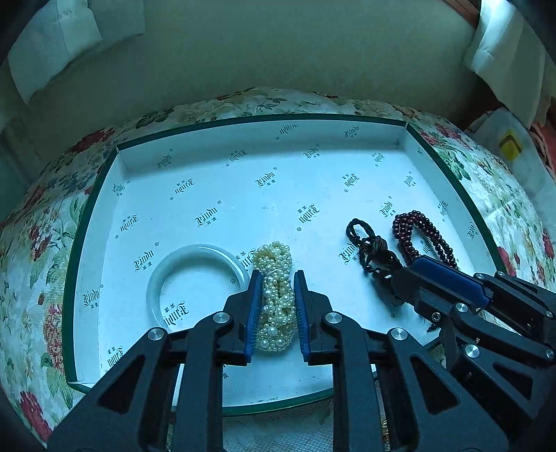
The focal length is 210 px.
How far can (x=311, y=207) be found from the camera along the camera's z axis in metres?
0.165

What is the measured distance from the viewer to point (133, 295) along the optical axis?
117 millimetres

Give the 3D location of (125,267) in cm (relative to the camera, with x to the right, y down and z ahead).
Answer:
(-11.3, 3.2, 12.7)

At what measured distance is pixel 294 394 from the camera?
3.63 inches

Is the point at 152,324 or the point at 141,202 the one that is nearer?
the point at 152,324

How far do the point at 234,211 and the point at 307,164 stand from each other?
8.2 centimetres

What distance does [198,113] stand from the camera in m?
0.272

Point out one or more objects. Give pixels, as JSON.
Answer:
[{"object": "dark red bead bracelet", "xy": [440, 242]}, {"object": "black cord pendant", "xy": [374, 245]}, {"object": "white bangle", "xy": [195, 251]}, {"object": "pearl bracelet", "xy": [276, 296]}]

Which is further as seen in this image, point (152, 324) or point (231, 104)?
point (231, 104)

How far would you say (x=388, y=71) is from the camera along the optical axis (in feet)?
1.162

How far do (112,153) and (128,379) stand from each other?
0.649 feet

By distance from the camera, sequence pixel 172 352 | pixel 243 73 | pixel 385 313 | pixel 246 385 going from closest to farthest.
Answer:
pixel 172 352, pixel 246 385, pixel 385 313, pixel 243 73

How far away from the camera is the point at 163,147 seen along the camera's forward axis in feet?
0.574

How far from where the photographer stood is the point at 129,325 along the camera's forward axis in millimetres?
105

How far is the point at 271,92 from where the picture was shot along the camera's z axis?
0.294 meters

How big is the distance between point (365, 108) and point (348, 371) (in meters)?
0.396

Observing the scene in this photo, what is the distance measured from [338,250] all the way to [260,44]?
1.246ft

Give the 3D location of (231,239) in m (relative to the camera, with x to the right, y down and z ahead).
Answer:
(-0.032, 0.011, 0.146)
